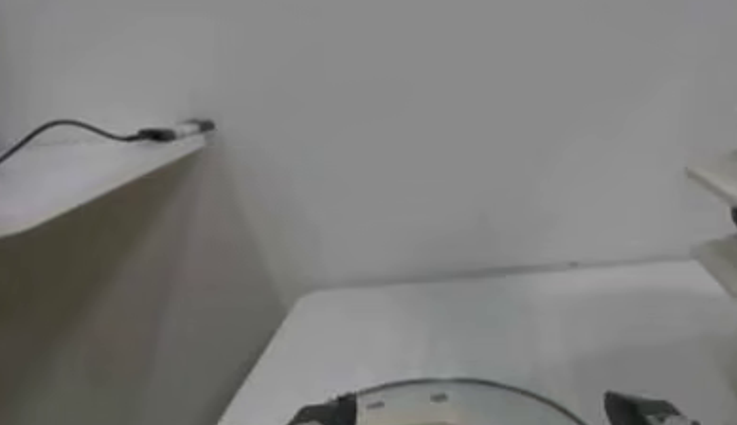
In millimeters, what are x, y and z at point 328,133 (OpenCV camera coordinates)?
(-44, -91, 751)

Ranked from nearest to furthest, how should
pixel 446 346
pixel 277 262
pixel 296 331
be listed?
1. pixel 446 346
2. pixel 296 331
3. pixel 277 262

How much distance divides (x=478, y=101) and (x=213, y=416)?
0.568m

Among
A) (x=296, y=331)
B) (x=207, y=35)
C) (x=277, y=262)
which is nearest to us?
(x=296, y=331)

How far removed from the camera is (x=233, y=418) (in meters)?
0.549

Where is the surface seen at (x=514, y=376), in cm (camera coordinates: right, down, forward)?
(13.0, 14.6, 53.4)

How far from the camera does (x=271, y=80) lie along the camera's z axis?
29.37 inches

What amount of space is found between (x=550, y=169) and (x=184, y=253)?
0.471m

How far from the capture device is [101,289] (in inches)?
34.03

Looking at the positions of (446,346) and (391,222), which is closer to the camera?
(446,346)

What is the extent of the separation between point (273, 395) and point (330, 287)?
9.89 inches

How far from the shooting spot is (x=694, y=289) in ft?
2.062

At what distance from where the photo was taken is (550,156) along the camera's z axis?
708mm

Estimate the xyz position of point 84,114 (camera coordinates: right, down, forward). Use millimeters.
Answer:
(-336, -114, 803)

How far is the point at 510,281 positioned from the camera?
727 millimetres

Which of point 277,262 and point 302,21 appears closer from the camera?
point 302,21

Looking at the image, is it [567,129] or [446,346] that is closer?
[446,346]

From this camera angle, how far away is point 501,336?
0.605 m

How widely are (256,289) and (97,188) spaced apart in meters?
0.298

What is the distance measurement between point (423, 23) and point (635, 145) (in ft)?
0.902

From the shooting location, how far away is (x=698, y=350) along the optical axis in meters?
0.521

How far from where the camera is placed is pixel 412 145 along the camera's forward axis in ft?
2.413

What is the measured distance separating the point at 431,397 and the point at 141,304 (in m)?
0.492
